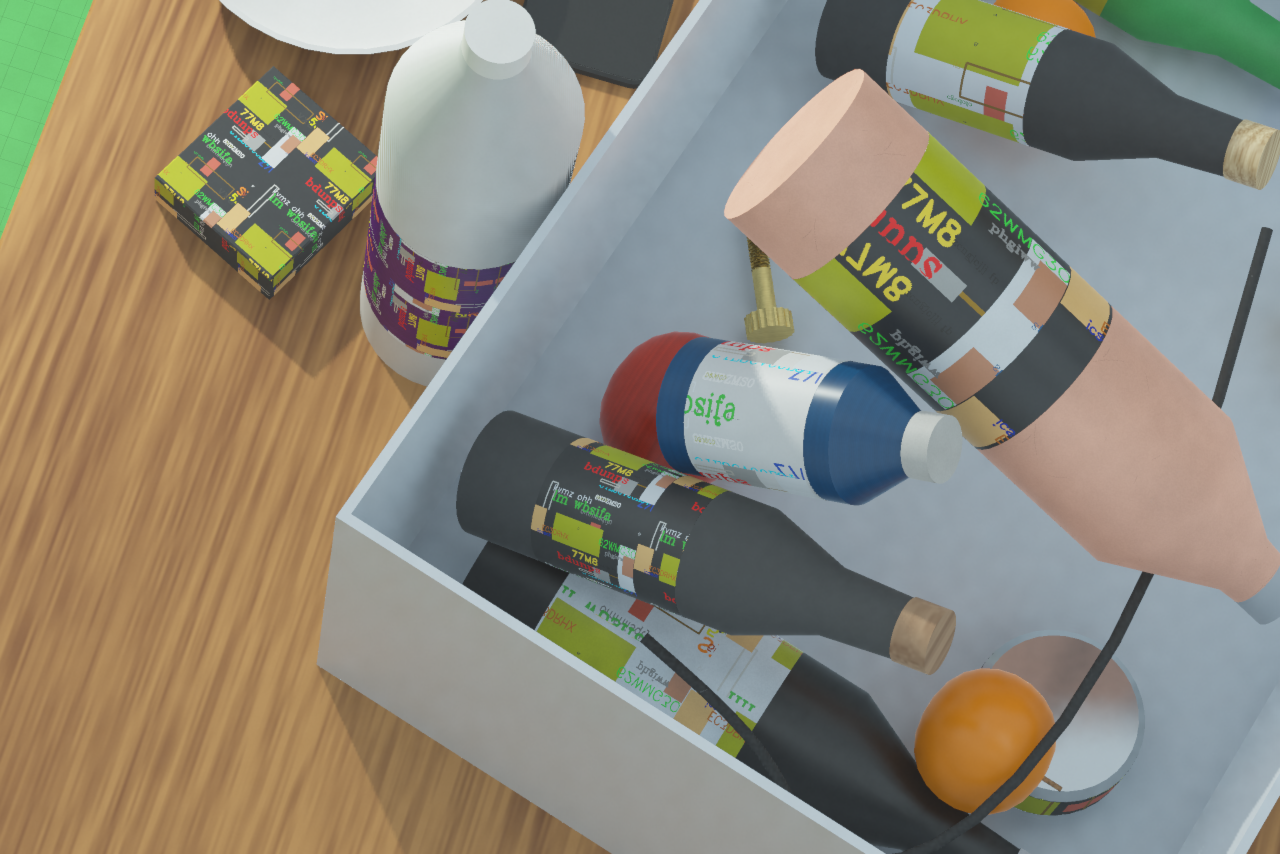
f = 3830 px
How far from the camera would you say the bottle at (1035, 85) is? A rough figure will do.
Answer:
6 feet
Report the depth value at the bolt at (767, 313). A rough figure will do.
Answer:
6 feet
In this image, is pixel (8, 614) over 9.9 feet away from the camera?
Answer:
no
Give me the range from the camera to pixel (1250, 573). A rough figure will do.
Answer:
6 feet
